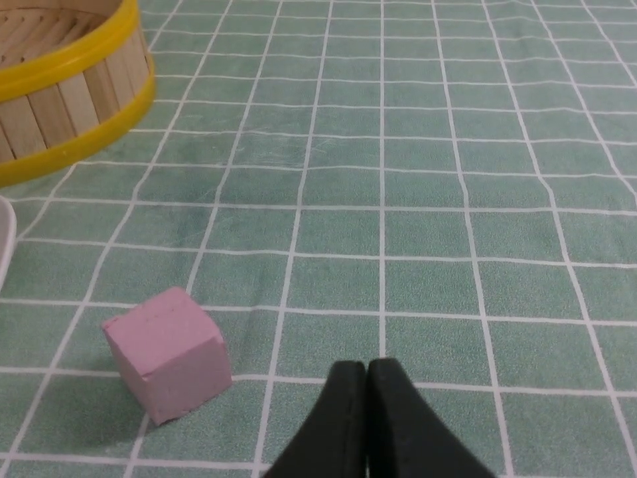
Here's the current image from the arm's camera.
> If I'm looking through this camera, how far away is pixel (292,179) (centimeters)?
35.5 centimetres
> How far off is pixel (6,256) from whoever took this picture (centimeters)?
27.8 centimetres
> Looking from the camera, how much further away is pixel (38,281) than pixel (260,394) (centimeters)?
5.2 centimetres
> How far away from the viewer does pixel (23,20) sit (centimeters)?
47.1 centimetres
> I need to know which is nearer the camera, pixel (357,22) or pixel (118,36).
pixel (118,36)
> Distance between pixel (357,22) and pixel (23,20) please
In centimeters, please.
26.8 centimetres
